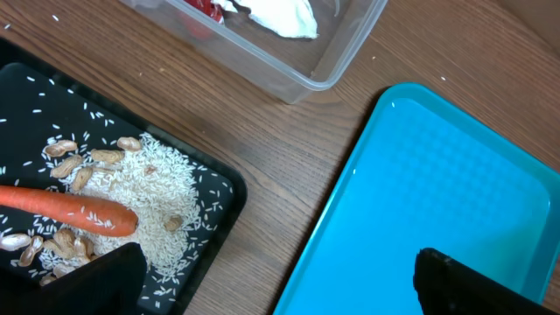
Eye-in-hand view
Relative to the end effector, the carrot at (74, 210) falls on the left.
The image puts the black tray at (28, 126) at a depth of 26.6 centimetres.
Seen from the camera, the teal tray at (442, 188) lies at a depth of 35.1 centimetres.
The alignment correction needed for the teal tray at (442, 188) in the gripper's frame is 20.0 centimetres right and 11.6 centimetres down.
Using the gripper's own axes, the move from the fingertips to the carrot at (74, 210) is 18.4 centimetres left, 8.0 centimetres down and 13.4 centimetres forward.
